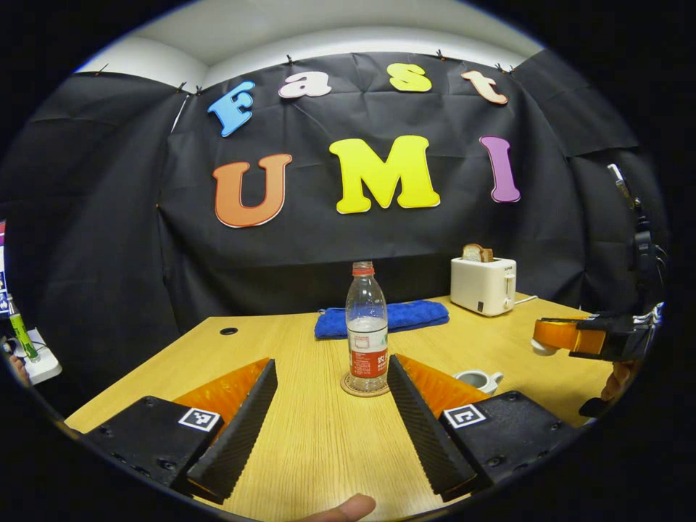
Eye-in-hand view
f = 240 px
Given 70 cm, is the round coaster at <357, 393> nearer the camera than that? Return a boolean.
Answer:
True
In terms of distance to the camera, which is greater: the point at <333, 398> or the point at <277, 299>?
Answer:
The point at <277, 299>.
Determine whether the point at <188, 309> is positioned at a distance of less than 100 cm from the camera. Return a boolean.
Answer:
True
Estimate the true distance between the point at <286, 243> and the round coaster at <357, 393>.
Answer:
53.2 cm.
